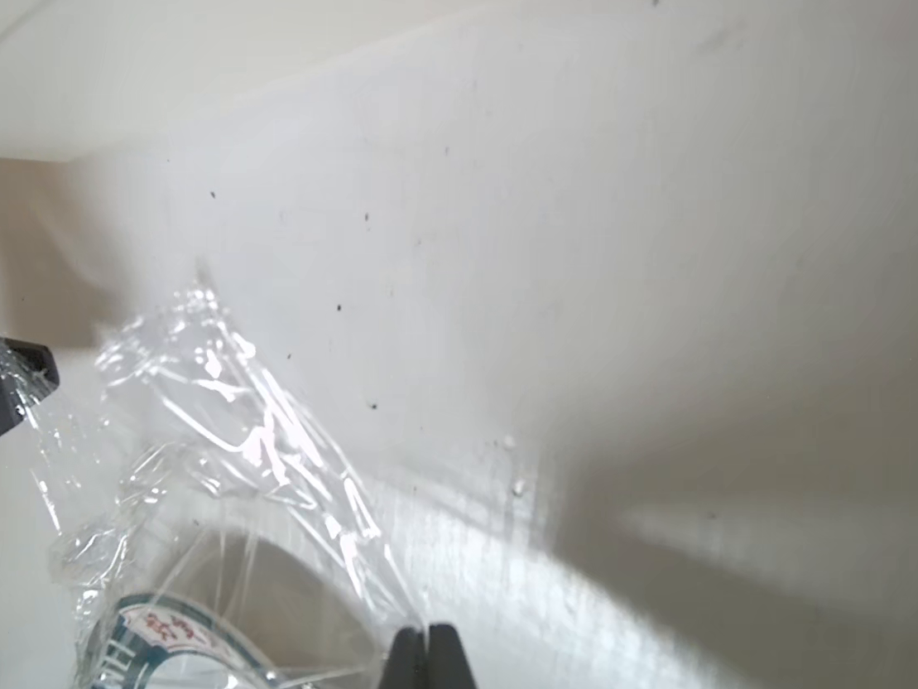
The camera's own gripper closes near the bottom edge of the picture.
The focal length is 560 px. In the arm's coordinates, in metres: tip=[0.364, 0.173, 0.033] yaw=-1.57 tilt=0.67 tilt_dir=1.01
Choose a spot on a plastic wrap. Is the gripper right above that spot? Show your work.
Plastic wrap: pixel (220, 553)
Going straight down, the gripper lands at: (483, 592)
Gap right in the image ≈ -0.083 m
Gap up in the image ≈ -0.014 m, ignoring height (the point only appears above the landing spot because of the viewpoint)
Image right, in the arm's axes = (cos(yaw), sin(yaw)) = (cos(-1.57), sin(-1.57)) = (0.001, -1.000)
Image up, in the arm's axes = (-sin(yaw), cos(yaw)) = (1.000, 0.001)
Move = gap right · image right + gap up · image up = -0.083 · (0.001, -1.000) + (-0.014) · (1.000, 0.001) = (-0.014, 0.083) m
Goal = tip + move = (0.364, 0.173) + (-0.014, 0.083) = (0.350, 0.256) m
Length of the move = √((-0.014)² + 0.083²) = 0.084 m
Lined up (within 0.02 m)? 0.084 ≥ 0.02, so no
